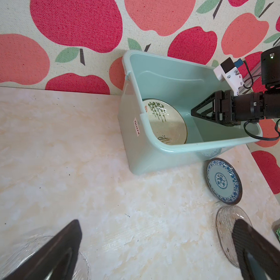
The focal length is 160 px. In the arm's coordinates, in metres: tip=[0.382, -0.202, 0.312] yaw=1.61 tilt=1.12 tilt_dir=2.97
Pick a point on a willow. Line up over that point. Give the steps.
Willow: at (167, 121)
Going straight down, the gripper lands at: (100, 246)
Error right in the image ≈ 0.148 m
Error up in the image ≈ 0.321 m
Image right, in the arm's axes = (cos(yaw), sin(yaw)) = (cos(1.61), sin(1.61)) = (-0.039, 0.999)
Image up, in the arm's axes = (-sin(yaw), cos(yaw)) = (-0.999, -0.039)
Move = error right × image right + error up × image up = 0.148 × (-0.039, 0.999) + 0.321 × (-0.999, -0.039) = (-0.326, 0.135) m
New position = tip + move = (0.382, -0.202) + (-0.326, 0.135) = (0.056, -0.067) m
Distance to move = √((-0.326)² + 0.135²) = 0.353 m
Lined up before moving (within 0.02 m)? 0.353 ≥ 0.02, so no
